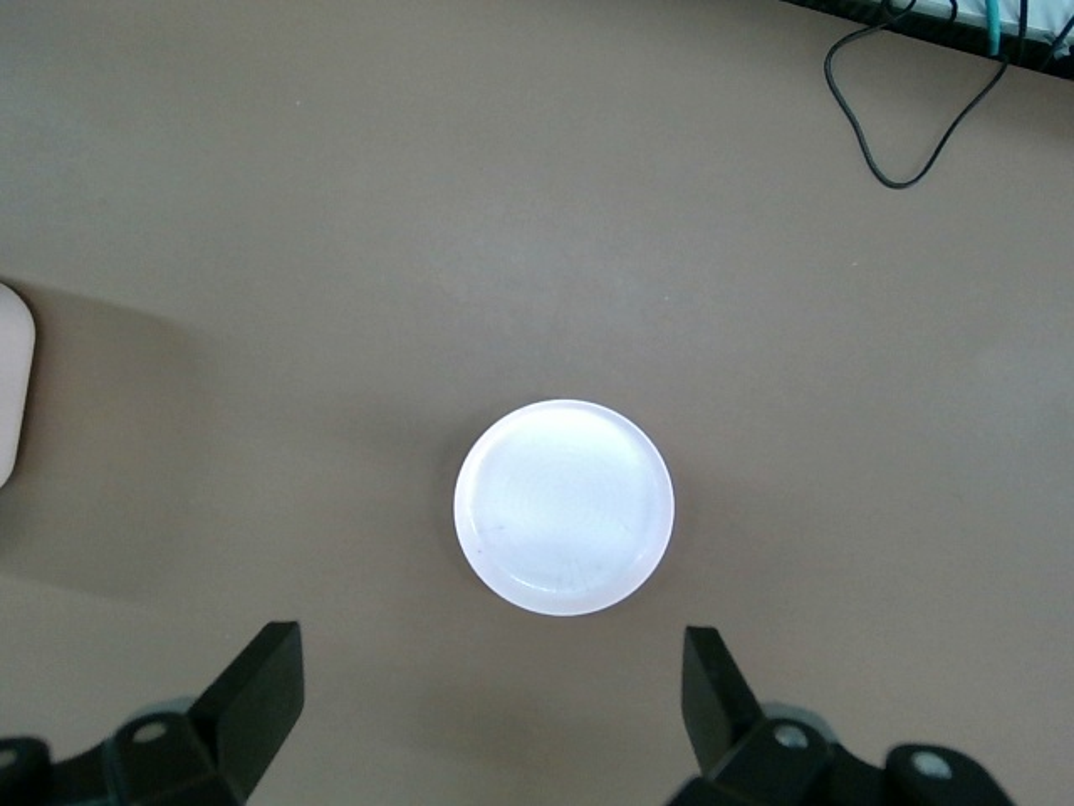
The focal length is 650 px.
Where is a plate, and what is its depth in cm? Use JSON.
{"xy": [564, 496], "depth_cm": 55.3}
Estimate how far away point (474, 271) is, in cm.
54.9
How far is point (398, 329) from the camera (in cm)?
55.4
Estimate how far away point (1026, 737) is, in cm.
56.9
